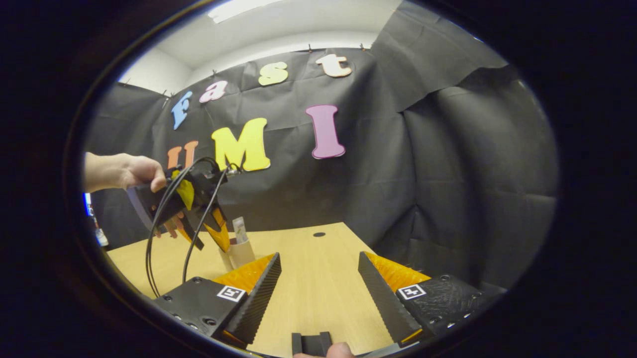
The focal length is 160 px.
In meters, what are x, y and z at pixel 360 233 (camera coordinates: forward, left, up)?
(0.796, -0.216, -0.299)

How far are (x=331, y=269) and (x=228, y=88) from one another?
1.342m

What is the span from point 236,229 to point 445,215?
0.789 meters

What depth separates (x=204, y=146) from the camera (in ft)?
2.567

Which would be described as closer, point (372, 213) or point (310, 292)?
point (310, 292)

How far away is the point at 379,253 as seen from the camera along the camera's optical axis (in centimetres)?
79.7

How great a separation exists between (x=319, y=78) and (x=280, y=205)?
910 millimetres

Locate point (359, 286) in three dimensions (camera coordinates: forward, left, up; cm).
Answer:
(27.2, -8.6, -25.2)

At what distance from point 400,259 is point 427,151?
0.706 m

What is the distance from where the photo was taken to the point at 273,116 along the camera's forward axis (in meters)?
0.803

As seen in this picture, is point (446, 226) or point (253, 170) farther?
point (253, 170)

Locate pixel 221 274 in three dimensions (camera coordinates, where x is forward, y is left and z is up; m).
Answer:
(0.325, 0.289, -0.301)

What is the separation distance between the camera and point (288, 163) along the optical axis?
77.1 centimetres

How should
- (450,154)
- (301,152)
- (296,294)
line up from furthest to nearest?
(301,152), (450,154), (296,294)

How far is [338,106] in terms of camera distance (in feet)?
2.531

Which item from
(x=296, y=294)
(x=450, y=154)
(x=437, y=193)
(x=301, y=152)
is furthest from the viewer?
(x=301, y=152)

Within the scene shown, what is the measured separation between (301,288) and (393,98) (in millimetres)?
1054

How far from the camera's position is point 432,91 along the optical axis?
44.9 centimetres

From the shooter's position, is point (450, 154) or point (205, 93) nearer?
point (450, 154)

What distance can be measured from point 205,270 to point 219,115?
99.7 centimetres

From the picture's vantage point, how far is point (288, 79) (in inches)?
32.53

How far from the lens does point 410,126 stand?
0.681 m

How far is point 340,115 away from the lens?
0.771 metres
